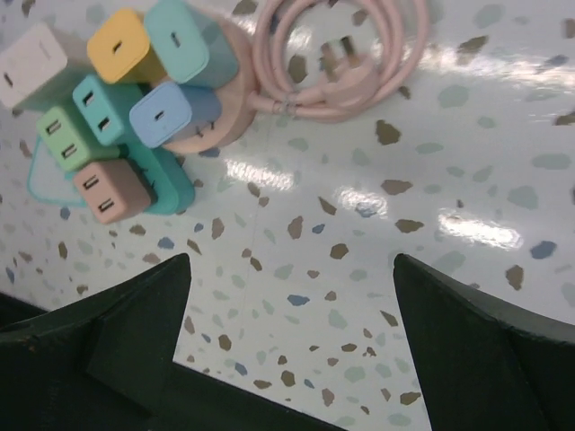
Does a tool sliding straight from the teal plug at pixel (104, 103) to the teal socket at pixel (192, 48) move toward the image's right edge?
yes
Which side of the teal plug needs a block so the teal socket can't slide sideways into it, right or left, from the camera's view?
right
